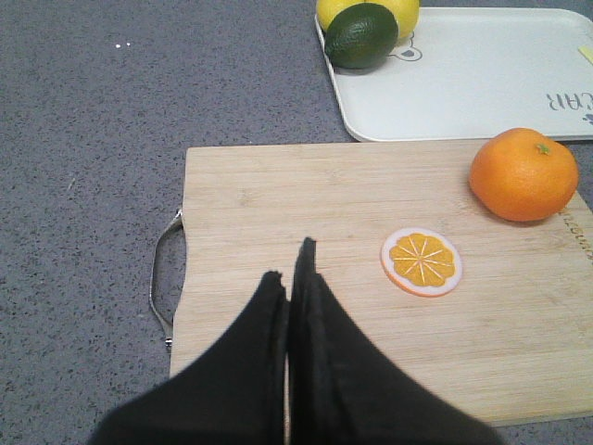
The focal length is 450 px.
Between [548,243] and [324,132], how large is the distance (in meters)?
0.216

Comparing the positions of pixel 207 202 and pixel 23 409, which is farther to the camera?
pixel 207 202

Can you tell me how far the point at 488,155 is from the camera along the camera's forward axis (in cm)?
35.2

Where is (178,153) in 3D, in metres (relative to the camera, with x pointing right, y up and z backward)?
(-0.107, 0.044, -0.411)

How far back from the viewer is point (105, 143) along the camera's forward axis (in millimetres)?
413

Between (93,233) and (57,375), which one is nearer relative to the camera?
(57,375)

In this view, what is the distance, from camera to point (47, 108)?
44.1 cm

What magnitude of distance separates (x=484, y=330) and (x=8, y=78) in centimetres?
49.7

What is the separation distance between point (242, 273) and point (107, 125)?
0.219 metres

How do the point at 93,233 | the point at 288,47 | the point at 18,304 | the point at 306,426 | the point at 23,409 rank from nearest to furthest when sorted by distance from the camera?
the point at 306,426 → the point at 23,409 → the point at 18,304 → the point at 93,233 → the point at 288,47

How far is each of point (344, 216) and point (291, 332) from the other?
0.813 feet

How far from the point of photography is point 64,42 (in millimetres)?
521

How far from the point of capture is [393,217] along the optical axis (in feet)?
1.174

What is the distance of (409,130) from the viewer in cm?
45.2

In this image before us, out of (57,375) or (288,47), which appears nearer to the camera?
(57,375)

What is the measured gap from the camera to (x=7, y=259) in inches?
12.80

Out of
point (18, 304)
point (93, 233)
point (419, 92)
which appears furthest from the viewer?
point (419, 92)

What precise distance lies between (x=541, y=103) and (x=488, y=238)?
231mm

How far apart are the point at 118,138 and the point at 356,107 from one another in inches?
9.27

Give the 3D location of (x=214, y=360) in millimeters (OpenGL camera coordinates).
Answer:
(-14, -27, -77)

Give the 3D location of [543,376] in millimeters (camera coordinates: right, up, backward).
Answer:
(151, -107, -281)

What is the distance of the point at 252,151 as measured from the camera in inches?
15.55

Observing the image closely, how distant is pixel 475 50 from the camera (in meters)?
0.567
